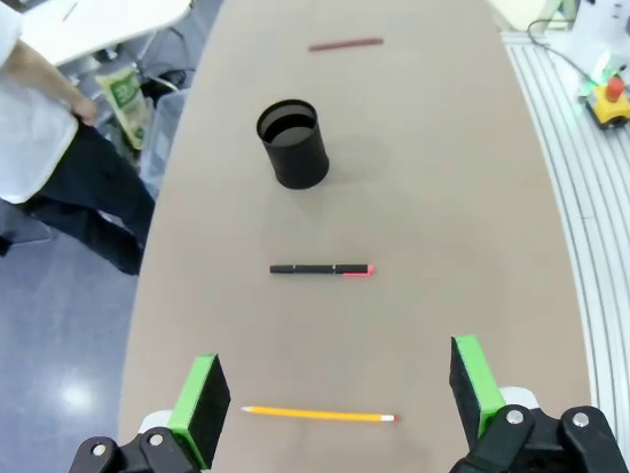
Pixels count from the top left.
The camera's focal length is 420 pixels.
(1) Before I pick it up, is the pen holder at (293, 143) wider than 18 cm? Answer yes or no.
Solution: No
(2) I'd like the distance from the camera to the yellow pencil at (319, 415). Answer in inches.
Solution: Looks like 17.6 in.
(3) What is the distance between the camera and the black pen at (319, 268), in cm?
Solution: Depth: 52.6 cm.
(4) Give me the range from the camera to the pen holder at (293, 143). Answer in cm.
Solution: The pen holder at (293, 143) sits about 55.7 cm away.
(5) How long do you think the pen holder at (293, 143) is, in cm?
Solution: About 13.0 cm.
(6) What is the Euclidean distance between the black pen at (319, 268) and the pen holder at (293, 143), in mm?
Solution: Approximately 175 mm.
